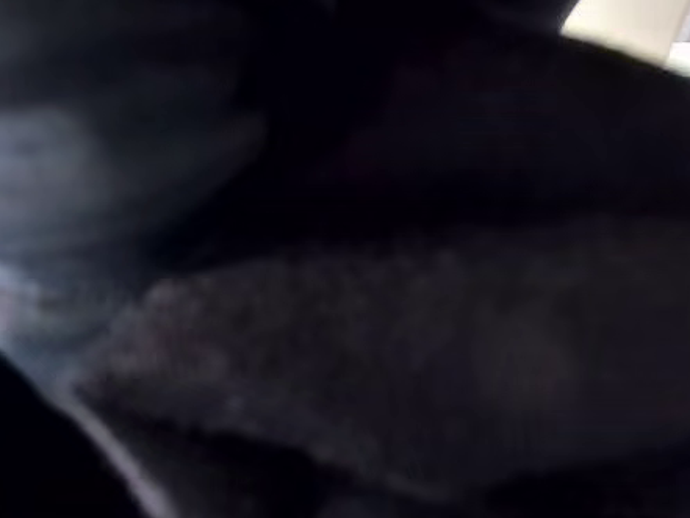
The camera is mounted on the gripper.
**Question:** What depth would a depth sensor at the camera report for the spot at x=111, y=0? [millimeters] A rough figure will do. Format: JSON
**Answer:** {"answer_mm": 35}

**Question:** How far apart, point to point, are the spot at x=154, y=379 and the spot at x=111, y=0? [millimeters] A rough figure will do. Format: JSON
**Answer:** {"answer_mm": 33}

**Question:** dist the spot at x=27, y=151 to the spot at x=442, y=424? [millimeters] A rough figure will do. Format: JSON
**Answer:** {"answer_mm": 45}

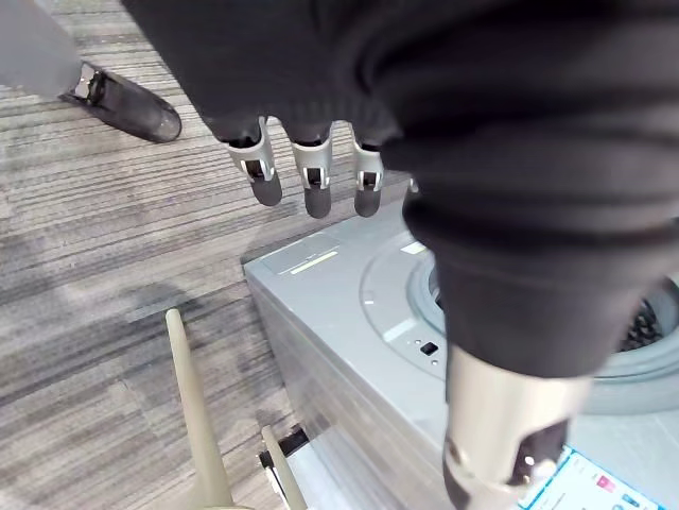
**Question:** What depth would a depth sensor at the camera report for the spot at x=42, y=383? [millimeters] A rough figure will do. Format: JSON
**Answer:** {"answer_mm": 515}

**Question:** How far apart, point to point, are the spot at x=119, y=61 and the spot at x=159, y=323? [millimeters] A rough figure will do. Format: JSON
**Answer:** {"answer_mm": 417}

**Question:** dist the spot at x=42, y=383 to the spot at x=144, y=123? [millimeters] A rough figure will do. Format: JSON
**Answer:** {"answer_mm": 445}

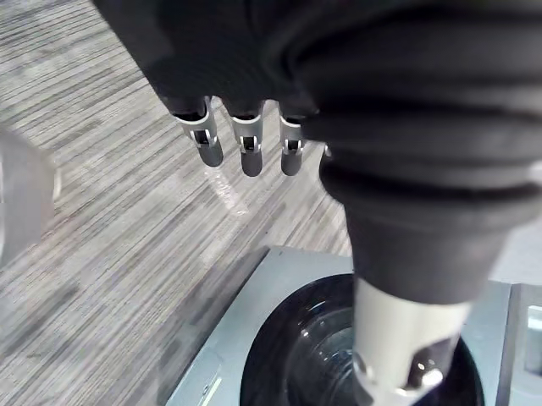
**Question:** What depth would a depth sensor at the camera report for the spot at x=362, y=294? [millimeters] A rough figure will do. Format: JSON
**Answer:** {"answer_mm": 71}

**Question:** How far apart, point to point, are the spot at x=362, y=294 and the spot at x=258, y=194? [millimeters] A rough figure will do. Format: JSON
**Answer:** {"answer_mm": 765}

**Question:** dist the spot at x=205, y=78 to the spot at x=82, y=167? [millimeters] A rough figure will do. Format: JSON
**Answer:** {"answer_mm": 544}

